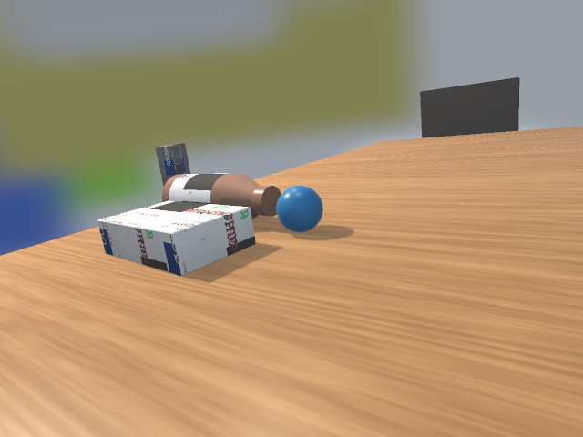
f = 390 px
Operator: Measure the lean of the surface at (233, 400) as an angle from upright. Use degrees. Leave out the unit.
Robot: 90
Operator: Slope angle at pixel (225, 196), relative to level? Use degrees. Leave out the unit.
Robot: 70
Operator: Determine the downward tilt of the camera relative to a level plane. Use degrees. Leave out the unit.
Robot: 14
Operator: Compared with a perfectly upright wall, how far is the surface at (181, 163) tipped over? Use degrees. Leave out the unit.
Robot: 1
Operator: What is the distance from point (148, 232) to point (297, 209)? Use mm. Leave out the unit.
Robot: 123
